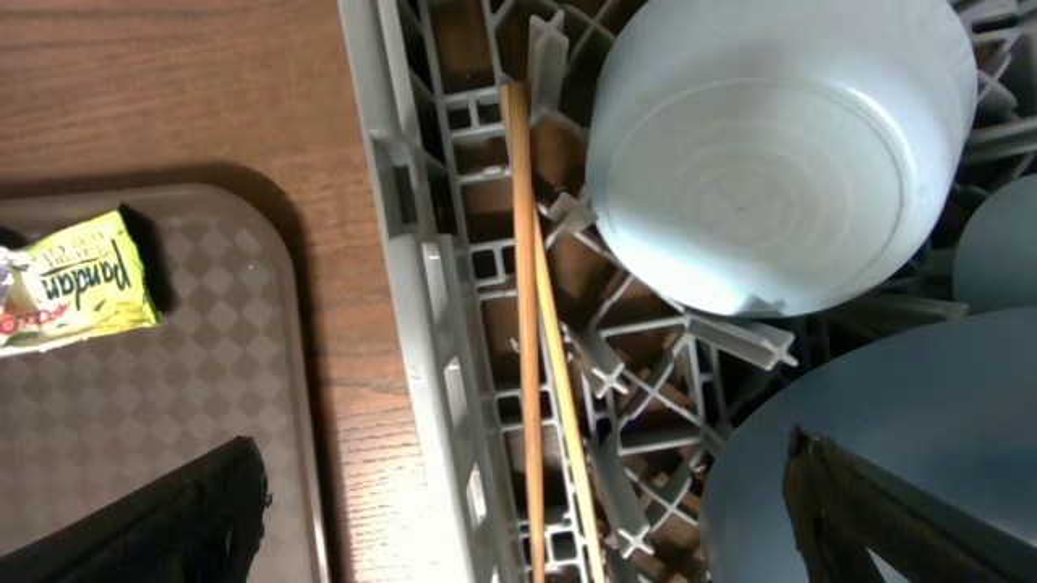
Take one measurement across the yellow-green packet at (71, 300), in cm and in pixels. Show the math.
Physical span ≈ 5.1 cm
Opposite edges: (56, 234), (80, 338)
Apparent span = √((80 − 56)² + (338 − 234)²) = 107 px
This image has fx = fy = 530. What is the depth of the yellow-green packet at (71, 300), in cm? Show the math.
Distance from the camera = focal length × physical span / apparent span = 530 × 5.1 / 107 = 25.3 cm
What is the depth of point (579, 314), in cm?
24.9
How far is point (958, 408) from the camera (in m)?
0.131
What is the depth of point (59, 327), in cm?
24.7
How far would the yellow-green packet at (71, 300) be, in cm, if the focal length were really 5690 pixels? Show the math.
Distance from the camera = focal length × physical span / apparent span = 5690 × 5.1 / 107 = 271.2 cm
